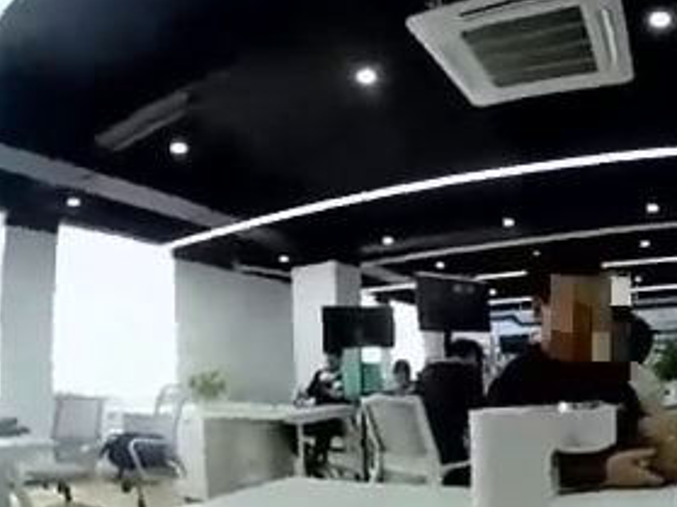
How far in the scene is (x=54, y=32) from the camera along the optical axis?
2606 millimetres

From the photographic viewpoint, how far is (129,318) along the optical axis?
17.762 feet

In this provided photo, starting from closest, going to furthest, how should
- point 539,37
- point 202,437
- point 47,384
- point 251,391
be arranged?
point 539,37, point 202,437, point 47,384, point 251,391

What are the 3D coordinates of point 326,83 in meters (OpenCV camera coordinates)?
(-0.101, -1.187, 3.430)

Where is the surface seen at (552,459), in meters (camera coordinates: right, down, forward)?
(0.279, 0.265, 0.589)

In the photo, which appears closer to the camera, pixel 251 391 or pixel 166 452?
pixel 166 452

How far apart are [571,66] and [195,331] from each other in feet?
15.628

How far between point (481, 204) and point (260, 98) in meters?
2.827

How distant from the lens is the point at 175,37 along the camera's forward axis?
9.407 ft

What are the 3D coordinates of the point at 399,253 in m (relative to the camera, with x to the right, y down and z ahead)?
(0.704, -0.005, 5.950)

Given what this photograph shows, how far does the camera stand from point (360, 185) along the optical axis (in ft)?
16.551

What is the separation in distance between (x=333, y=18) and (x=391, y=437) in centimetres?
236.6

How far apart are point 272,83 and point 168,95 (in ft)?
2.505

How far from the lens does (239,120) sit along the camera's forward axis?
3.863 meters

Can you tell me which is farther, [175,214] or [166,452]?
[175,214]

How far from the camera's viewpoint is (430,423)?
2.230 m

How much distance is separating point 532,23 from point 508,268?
3802 mm

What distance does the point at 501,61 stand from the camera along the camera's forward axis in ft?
8.355

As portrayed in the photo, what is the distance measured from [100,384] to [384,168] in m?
3.629

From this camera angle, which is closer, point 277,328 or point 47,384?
point 47,384

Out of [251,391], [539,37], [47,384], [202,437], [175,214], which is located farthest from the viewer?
[251,391]

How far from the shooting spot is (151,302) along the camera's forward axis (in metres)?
5.715

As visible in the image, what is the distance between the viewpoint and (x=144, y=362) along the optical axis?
5.408 metres
